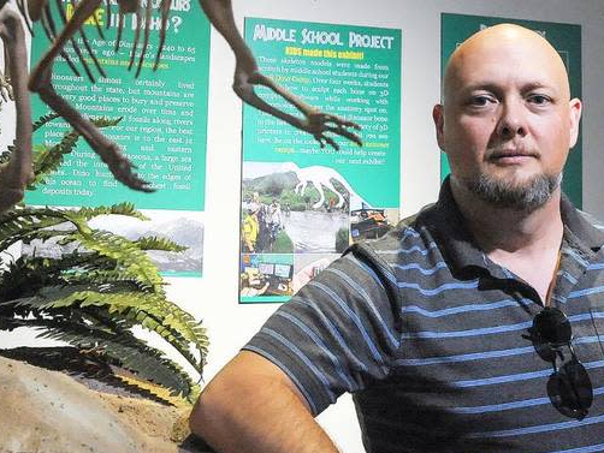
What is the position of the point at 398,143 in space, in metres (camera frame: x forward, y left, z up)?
(3.22, -0.34, 0.30)

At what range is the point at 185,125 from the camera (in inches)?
115

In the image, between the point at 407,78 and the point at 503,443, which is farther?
the point at 407,78

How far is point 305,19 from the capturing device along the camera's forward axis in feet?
10.1

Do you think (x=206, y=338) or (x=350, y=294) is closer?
(x=350, y=294)

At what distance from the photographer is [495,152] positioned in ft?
5.46

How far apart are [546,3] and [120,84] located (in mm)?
1726

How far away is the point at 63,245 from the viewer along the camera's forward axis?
278cm

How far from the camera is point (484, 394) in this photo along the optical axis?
1.56 meters

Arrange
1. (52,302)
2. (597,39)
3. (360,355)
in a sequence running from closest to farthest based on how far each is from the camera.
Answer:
1. (360,355)
2. (52,302)
3. (597,39)

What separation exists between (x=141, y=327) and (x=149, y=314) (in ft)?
0.66

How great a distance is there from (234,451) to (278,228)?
1.56 m

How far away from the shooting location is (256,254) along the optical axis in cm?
303

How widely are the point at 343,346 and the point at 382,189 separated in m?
1.70

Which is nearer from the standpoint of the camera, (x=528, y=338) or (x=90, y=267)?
(x=528, y=338)

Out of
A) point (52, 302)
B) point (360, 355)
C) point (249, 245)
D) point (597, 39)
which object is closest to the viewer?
point (360, 355)

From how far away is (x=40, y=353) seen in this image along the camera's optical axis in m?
2.64

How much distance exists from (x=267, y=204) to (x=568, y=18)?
57.8 inches

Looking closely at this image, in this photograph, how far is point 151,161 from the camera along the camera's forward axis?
9.43 ft

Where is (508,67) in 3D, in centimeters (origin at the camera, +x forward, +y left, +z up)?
(166, -37, 29)

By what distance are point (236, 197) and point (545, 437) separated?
1599 mm

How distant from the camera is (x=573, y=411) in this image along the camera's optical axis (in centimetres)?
161

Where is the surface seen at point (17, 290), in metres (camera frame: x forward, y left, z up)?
(2.66, 0.88, -0.20)
